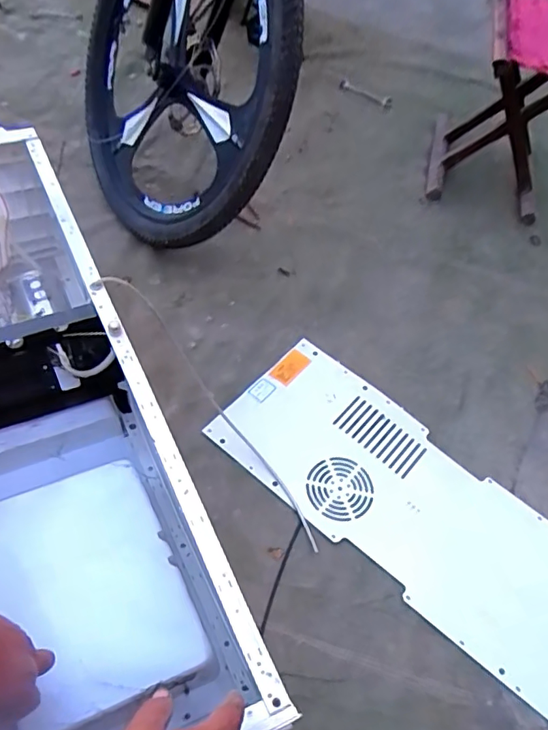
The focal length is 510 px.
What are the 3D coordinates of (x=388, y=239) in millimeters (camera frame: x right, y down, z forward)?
(248, -253, 1236)

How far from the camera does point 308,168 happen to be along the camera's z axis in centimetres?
131.3

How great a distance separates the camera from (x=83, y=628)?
0.52 m

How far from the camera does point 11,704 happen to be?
1.293ft

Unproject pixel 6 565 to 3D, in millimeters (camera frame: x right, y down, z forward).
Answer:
(-324, 243, 558)

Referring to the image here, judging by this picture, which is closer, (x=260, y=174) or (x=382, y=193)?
(x=260, y=174)

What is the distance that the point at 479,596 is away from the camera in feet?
2.54

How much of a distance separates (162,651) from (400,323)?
0.79 meters

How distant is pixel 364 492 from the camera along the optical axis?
0.86 meters

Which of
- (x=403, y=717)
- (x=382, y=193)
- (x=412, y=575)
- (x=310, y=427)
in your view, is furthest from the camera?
(x=382, y=193)

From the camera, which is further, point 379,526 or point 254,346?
point 254,346

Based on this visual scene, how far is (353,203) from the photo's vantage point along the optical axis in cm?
129.4

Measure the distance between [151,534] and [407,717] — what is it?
44.9cm

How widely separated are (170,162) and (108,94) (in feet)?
0.66

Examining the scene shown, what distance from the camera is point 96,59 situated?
3.763ft

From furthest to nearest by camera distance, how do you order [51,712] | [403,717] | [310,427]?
[310,427] > [403,717] > [51,712]

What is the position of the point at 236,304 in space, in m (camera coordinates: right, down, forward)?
(-0.082, -0.107, 1.091)

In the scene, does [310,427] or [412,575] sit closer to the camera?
[412,575]

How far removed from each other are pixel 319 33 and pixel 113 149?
737 millimetres

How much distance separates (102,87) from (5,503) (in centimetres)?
89.5

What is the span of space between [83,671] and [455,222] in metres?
1.19

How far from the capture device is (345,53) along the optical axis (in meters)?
1.57

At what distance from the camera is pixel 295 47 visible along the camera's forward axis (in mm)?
848
